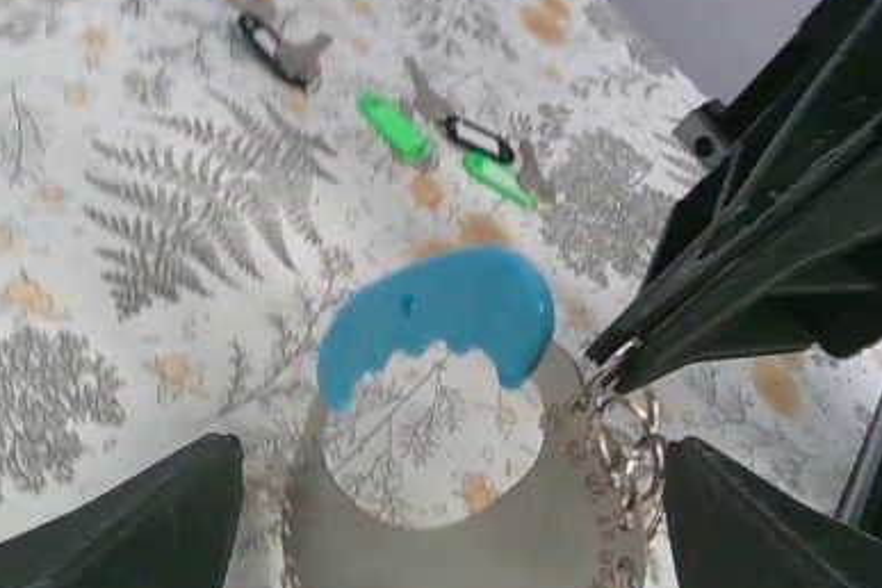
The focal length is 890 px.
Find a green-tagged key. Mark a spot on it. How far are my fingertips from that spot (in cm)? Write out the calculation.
Where the fingertips would meet: pixel (447, 453), depth ≈ 14.9 cm
Green-tagged key: pixel (390, 124), depth ≈ 47.4 cm
Forward = object depth - fingertip depth = 47.4 - 14.9 = 32.5 cm
Right of the fingertips ≈ -3.9 cm
Down from the fingertips ≈ -13.5 cm
Total distance = sqrt(forward^2 + right^2 + down^2) = sqrt(32.5^2 + (-3.9)^2 + (-13.5)^2) = 35.4 cm
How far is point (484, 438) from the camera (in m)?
0.389
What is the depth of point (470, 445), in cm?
38.4
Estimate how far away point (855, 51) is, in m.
0.180
